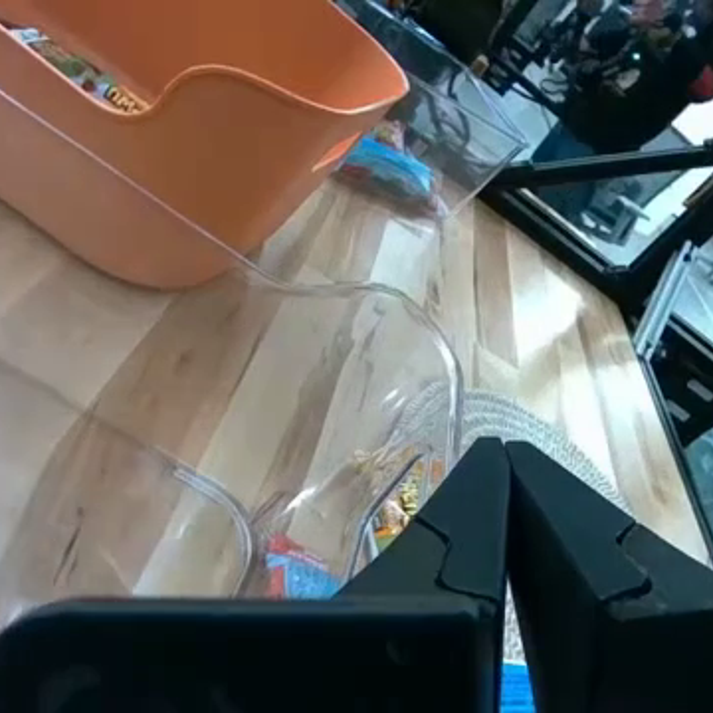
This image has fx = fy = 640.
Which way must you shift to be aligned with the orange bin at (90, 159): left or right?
Left, no doubt.
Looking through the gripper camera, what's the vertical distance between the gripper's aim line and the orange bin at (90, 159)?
You need 0.046 m up.
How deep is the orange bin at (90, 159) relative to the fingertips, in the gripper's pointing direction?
Approx. 0.147 m.
